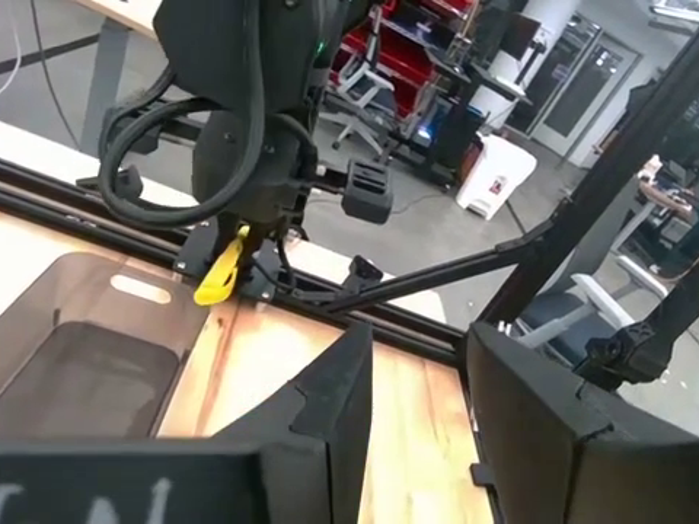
If you measured from the camera, would the spot at pixel (593,366) or the spot at pixel (666,399) be closer?
Answer: The spot at pixel (593,366)
camera to the spot at pixel (334,139) distance pls
(Unit: metres)
Answer: 3.9m
Give the 3D distance separating the spot at pixel (666,399) and the spot at pixel (417,128). (Unit: metres)
Answer: 2.8m
Assess if the spot at pixel (305,286) is at a larger distance from the camera than the spot at pixel (141,430). Reply YES or NO.
Answer: YES
depth from camera for the spot at pixel (417,128)
(Unit: metres)
Answer: 4.1m
What distance separates the spot at pixel (430,104) from the spot at pixel (334,139)? (Unit: metres)
Answer: 0.9m
distance camera the spot at pixel (430,104)
(Unit: metres)
Answer: 4.0m
Compute the norm of the vector from the spot at pixel (305,286) to the spot at pixel (141,430). (Unit: metres)
Answer: 0.3m
